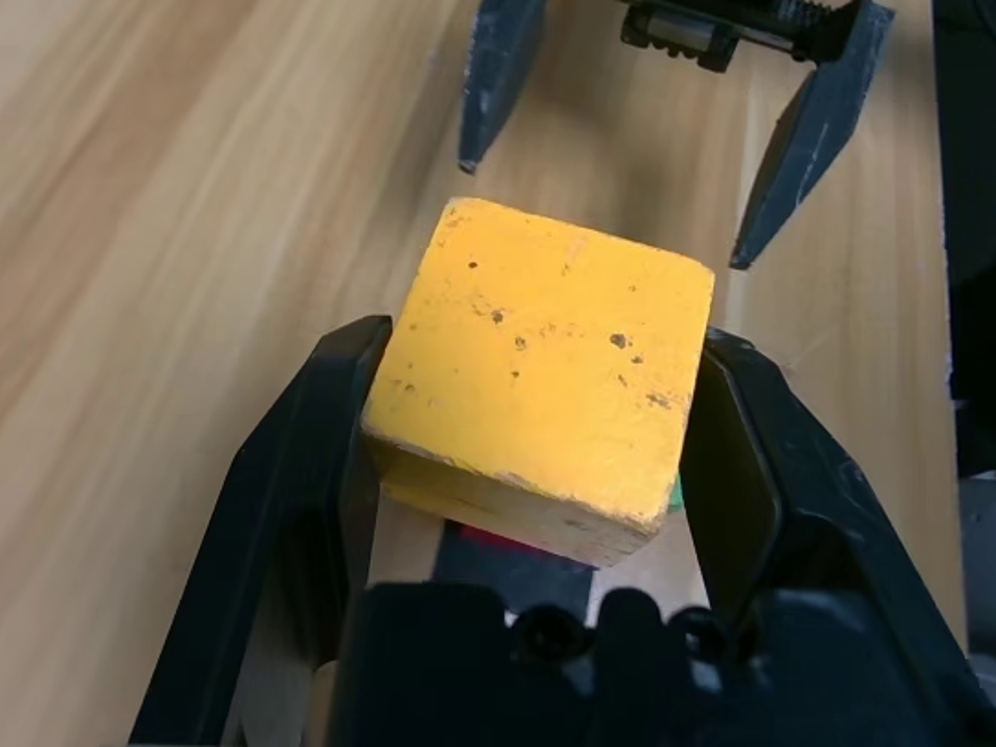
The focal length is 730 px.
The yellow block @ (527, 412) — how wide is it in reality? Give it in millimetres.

39 mm

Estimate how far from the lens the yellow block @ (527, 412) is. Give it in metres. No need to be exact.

0.09 m

